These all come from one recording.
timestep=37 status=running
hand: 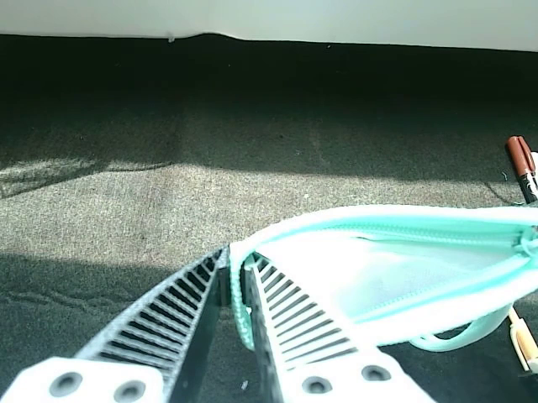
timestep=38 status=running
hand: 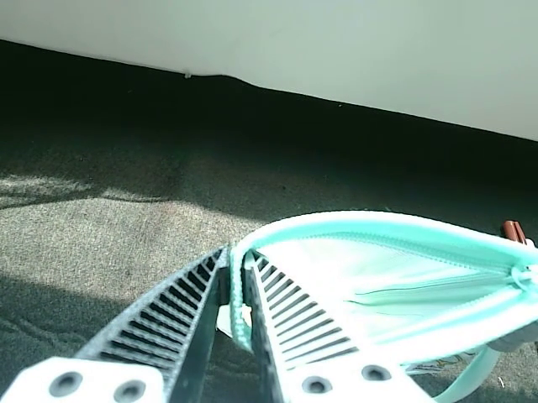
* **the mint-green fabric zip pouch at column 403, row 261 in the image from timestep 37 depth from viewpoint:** 6.4 inches
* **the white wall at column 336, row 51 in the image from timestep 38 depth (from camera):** 13.8 inches
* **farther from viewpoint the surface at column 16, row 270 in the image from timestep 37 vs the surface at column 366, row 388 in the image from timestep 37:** the surface at column 16, row 270 in the image from timestep 37
